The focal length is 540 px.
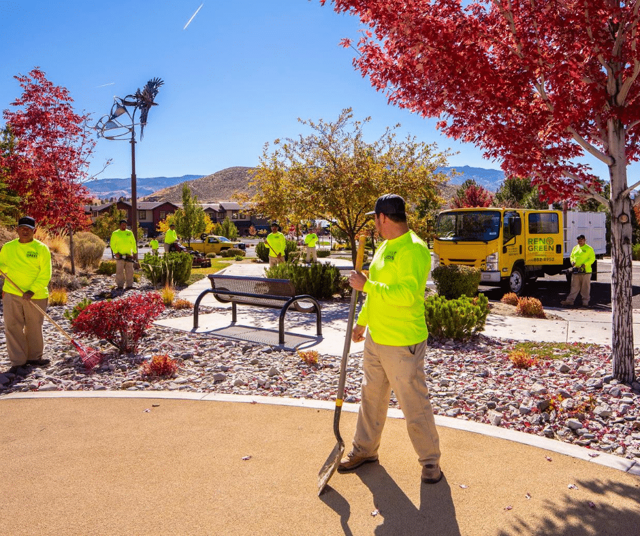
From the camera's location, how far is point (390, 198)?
11.3ft

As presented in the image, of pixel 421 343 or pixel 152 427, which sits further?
pixel 152 427

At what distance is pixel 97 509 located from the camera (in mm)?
3266

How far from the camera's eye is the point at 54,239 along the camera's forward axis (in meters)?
18.4

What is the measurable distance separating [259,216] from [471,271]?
576 centimetres

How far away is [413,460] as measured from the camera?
3.92 meters

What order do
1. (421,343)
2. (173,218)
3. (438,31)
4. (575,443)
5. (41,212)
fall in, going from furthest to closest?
(173,218), (41,212), (438,31), (575,443), (421,343)

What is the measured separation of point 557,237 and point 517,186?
2753 cm

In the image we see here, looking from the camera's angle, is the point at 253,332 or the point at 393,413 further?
the point at 253,332

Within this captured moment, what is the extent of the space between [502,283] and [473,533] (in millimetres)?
12000

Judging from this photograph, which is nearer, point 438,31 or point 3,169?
point 438,31

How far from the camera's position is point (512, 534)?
9.63 ft

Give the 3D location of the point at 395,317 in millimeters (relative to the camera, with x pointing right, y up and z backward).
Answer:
(486, -316, -3432)

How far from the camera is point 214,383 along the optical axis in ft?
19.6

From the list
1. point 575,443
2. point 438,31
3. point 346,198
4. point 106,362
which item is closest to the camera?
point 575,443

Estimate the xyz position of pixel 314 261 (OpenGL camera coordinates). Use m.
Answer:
(-0.25, 0.31, -26.08)

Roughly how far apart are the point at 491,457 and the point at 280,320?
13.8ft

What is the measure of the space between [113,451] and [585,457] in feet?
11.5

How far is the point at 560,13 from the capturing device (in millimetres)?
5223

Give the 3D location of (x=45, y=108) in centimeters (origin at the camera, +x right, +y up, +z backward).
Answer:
(-877, 511, -1714)

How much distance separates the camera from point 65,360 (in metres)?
6.86

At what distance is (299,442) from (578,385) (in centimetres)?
291

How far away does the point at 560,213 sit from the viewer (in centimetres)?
1636
